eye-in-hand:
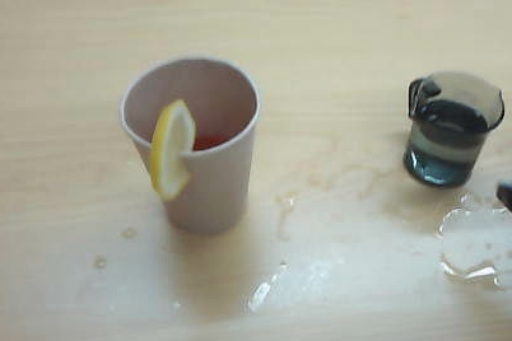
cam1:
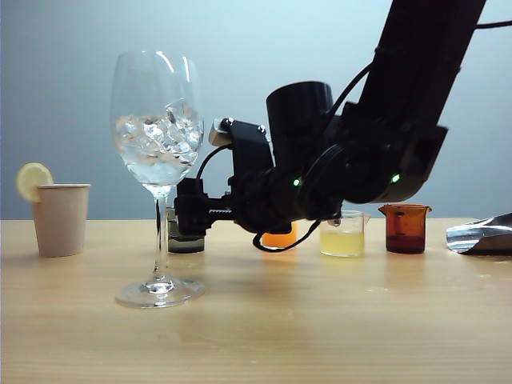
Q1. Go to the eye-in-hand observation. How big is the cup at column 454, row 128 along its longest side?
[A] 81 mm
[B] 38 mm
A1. A

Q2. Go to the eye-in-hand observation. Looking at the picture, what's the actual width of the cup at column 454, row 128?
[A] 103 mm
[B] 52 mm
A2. B

